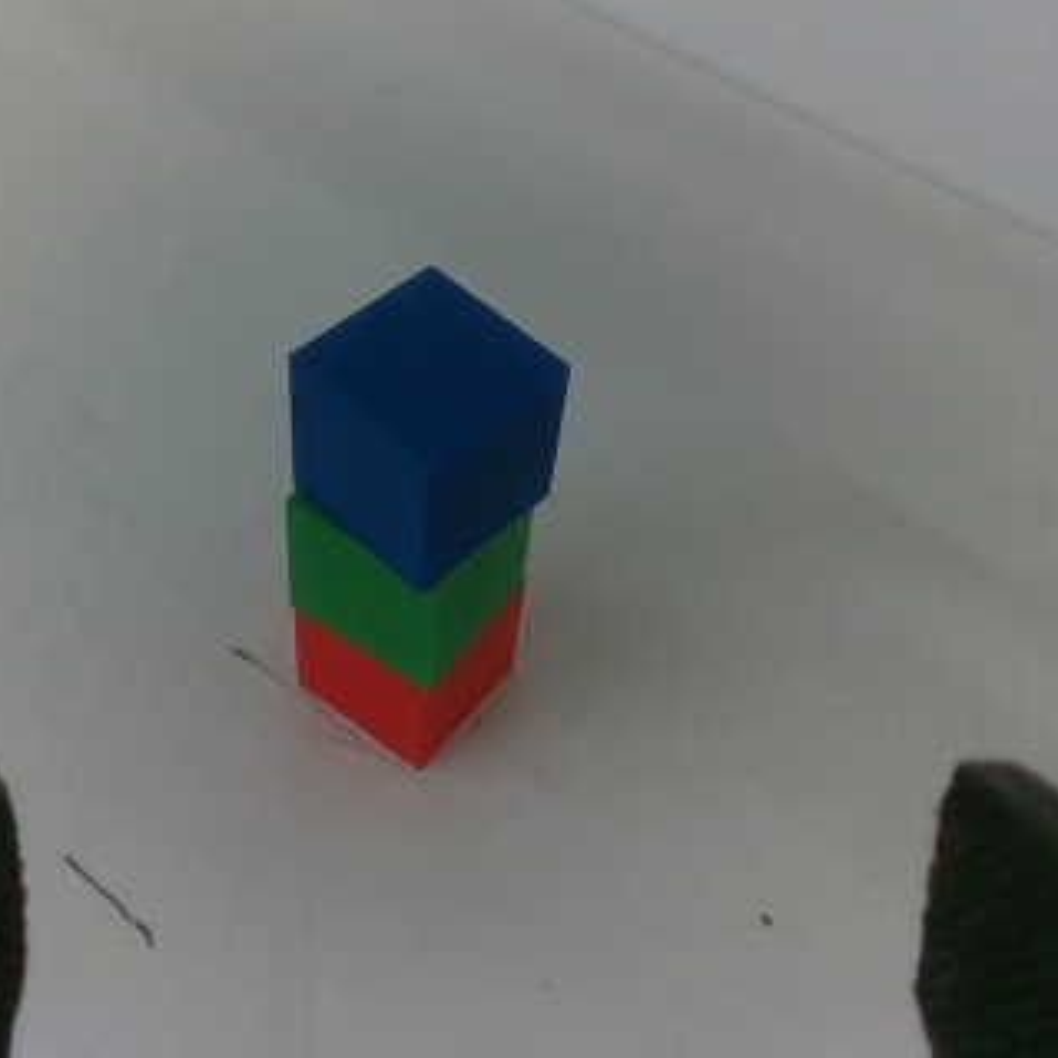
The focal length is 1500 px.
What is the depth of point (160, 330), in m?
0.58
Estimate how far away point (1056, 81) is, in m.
0.60
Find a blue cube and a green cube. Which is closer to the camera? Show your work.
Blue cube: pixel (426, 389), depth ≈ 34.7 cm
Green cube: pixel (406, 625), depth ≈ 39.4 cm
Depths: 34.7 < 39.4
Closer to the camera: blue cube
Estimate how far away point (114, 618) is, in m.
0.49
